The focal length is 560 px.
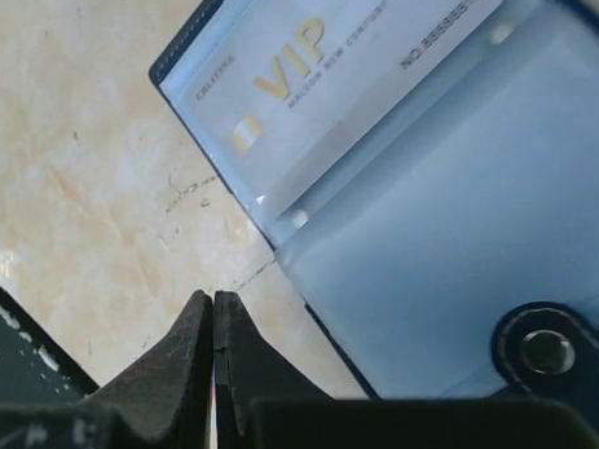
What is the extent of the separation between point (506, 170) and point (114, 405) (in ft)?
0.356

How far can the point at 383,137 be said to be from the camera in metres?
0.155

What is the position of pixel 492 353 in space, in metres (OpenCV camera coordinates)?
(0.047, 0.032, 0.143)

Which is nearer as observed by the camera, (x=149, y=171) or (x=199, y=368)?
(x=199, y=368)

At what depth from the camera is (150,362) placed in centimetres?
9.1

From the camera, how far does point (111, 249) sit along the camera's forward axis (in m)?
0.217

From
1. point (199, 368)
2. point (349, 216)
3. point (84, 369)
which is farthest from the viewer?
point (84, 369)

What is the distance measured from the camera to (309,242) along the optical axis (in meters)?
0.172

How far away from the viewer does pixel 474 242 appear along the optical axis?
0.147 metres

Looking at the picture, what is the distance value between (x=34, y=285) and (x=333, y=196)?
15.5 centimetres

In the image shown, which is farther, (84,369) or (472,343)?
(84,369)

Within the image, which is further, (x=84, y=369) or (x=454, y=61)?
(x=84, y=369)

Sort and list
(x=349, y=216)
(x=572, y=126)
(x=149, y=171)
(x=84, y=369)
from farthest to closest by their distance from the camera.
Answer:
(x=84, y=369), (x=149, y=171), (x=349, y=216), (x=572, y=126)

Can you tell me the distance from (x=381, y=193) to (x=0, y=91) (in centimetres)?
19.4

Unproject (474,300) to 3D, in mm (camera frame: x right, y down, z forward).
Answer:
(44, 19, 148)

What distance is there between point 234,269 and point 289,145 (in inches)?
1.90

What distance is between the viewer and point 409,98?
0.151 meters

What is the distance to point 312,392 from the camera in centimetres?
8.1

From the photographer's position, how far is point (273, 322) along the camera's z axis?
18.3 centimetres

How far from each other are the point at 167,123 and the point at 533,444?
7.28 inches

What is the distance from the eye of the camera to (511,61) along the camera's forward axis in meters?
0.140

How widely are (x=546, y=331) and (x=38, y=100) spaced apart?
215mm

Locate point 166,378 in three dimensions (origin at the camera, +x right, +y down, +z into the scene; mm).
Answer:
(-21, 24, 84)
